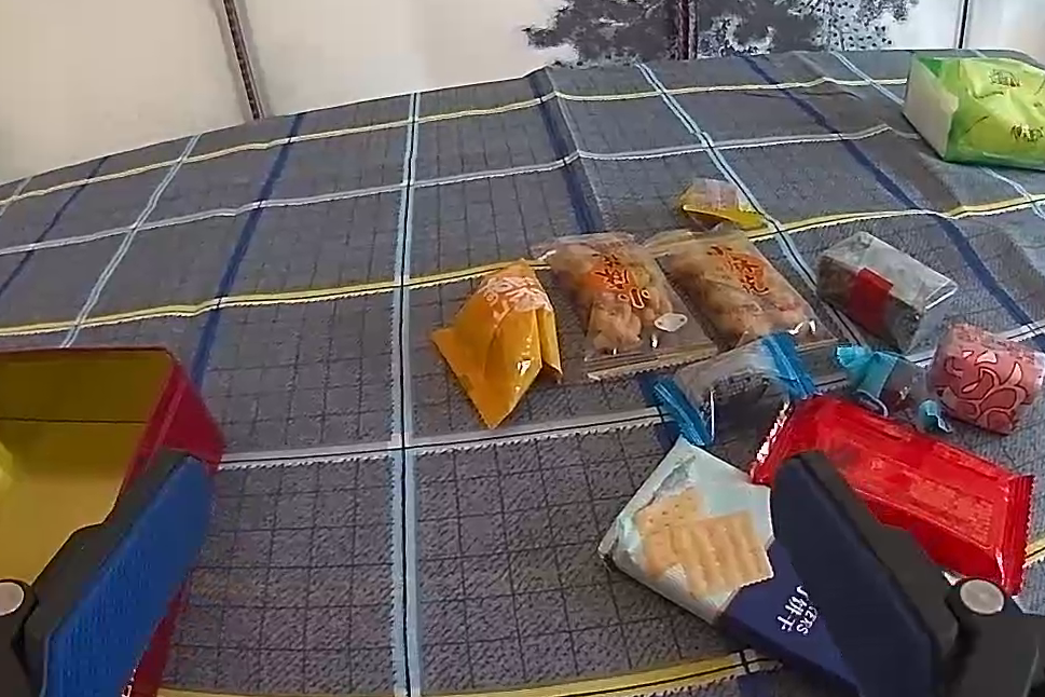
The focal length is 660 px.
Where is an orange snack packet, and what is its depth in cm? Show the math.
Position in the image: (498, 340)
Endpoints: (454, 374), (553, 312)
Span in the image = √((553 − 454)² + (374 − 312)²) = 117 px
Real span ≈ 5.1 cm
Depth = focal length × real span / span in the image = 660 × 5.1 / 117 = 28.8 cm
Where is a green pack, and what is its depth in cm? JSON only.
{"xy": [990, 111], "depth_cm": 36.1}
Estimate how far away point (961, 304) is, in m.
0.281
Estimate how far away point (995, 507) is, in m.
0.174
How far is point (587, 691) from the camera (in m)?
0.171
